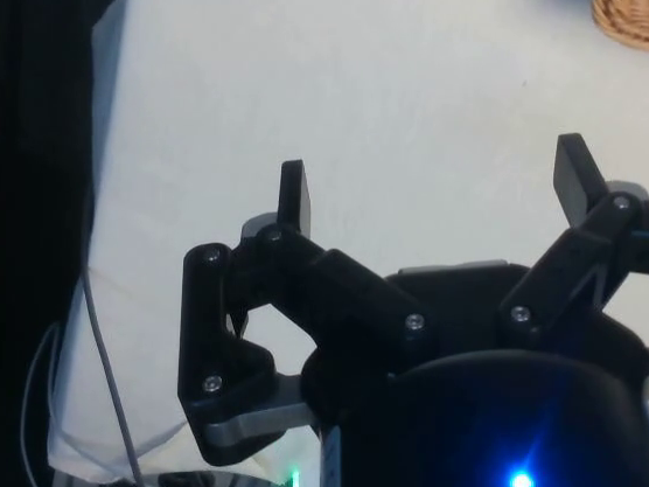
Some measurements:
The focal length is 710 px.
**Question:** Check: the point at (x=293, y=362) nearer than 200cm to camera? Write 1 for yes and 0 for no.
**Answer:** 1

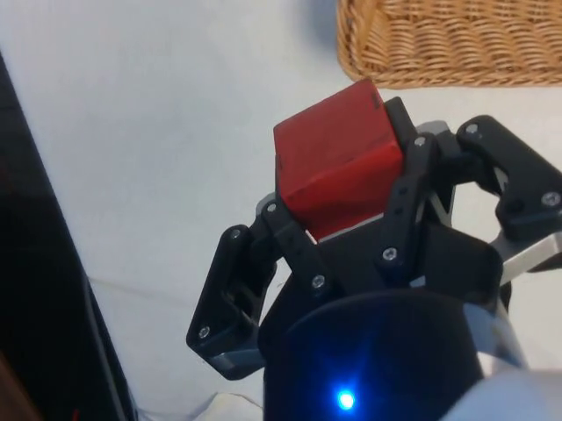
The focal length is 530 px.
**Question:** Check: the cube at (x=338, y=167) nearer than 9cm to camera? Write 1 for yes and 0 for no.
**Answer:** 0

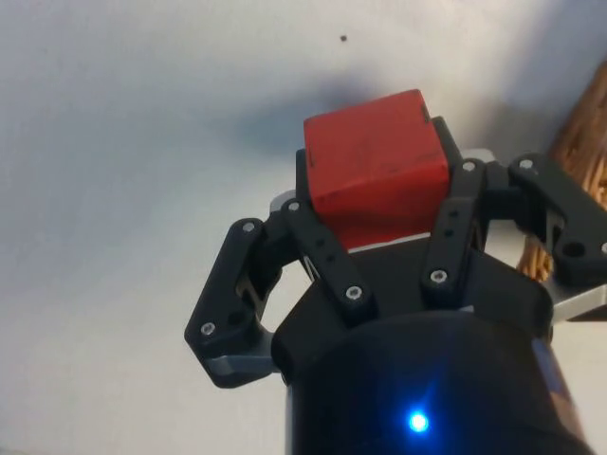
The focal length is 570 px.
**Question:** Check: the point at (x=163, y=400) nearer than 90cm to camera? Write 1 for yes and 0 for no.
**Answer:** 1

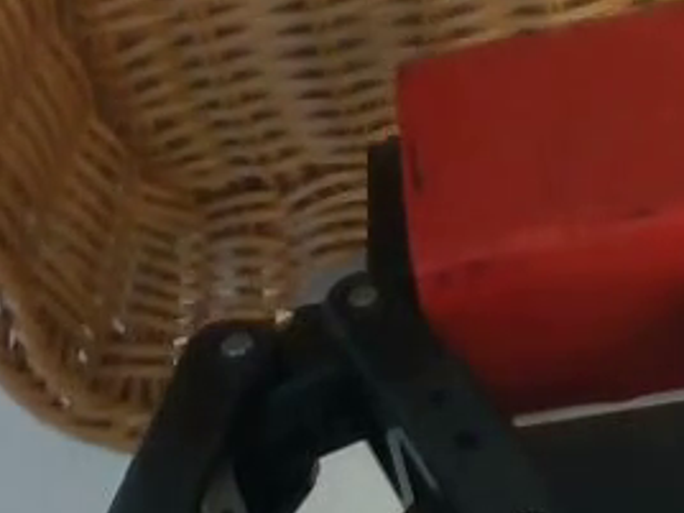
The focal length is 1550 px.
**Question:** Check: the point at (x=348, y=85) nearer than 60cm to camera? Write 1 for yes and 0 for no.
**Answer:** 1

